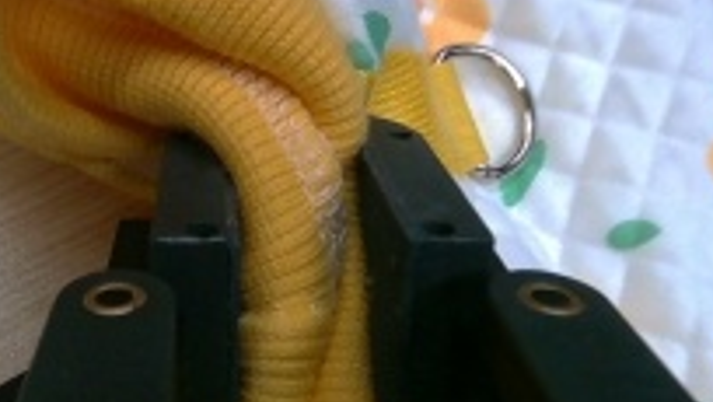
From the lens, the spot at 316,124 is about 9.3 cm away.
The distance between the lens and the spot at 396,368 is 8.3 cm.
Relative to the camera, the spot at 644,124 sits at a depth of 14.6 cm.
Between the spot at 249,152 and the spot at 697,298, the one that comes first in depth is the spot at 249,152.
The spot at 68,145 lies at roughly 9.4 cm from the camera.
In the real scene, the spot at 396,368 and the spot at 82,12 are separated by 5.3 cm, point to point.
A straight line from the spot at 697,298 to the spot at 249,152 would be 8.0 cm long.
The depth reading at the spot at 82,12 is 8.4 cm.
